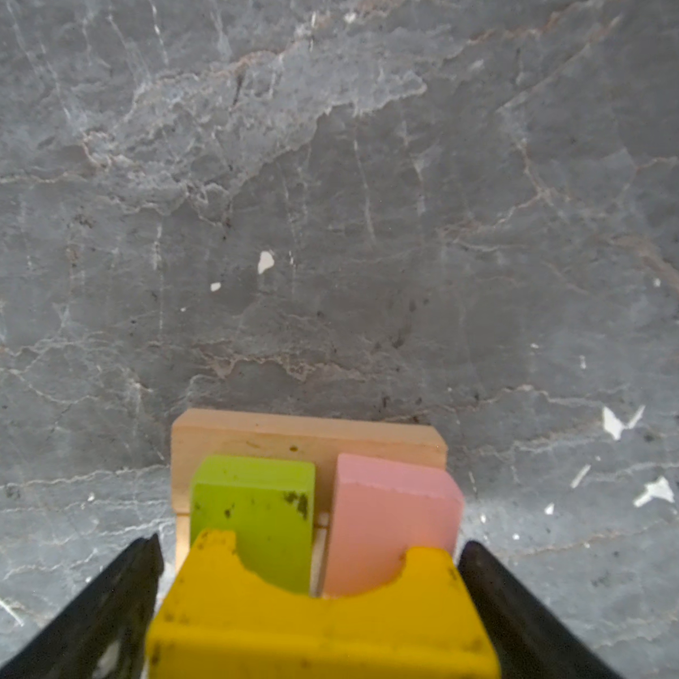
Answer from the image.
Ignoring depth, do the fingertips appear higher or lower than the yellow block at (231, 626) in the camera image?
higher
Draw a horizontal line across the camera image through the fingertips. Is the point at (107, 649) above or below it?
below
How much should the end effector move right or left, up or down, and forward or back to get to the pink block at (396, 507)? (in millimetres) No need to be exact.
right: 21 / up: 16 / back: 0
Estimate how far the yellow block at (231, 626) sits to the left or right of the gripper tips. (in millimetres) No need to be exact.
left: 12
